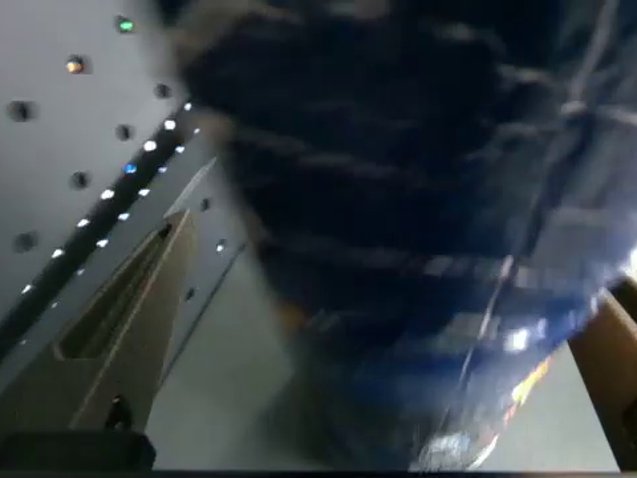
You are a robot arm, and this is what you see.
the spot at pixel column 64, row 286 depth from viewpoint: 0.13 metres
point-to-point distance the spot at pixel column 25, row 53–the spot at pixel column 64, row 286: 0.06 metres
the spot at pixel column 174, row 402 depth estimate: 0.16 metres
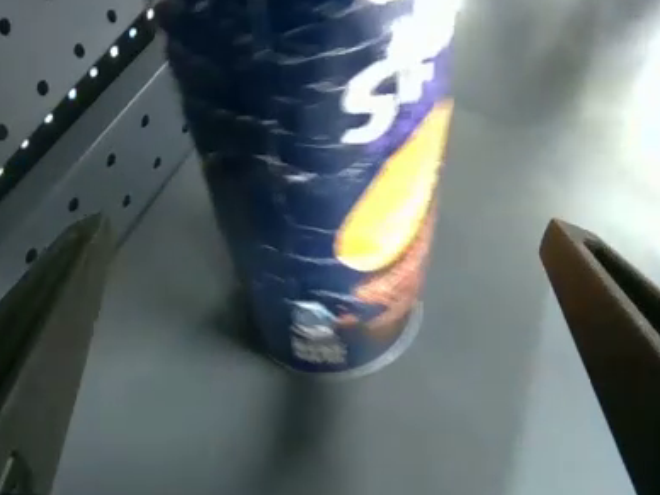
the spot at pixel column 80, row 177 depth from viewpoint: 0.20 metres
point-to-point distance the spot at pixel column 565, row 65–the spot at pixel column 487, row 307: 0.17 metres
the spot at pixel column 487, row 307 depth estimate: 0.22 metres
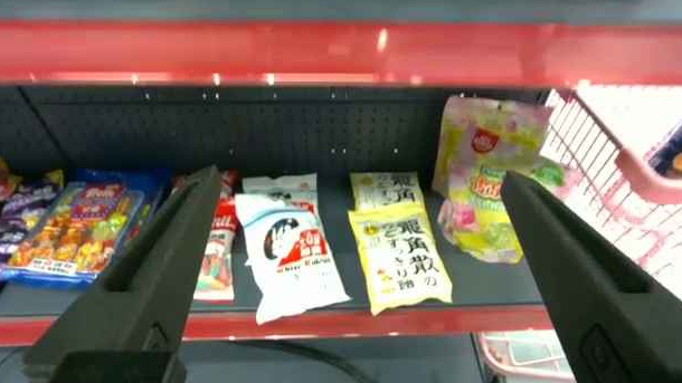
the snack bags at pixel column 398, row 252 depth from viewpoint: 0.56 metres
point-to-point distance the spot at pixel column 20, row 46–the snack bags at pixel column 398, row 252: 0.47 metres
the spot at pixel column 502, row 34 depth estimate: 0.25 metres
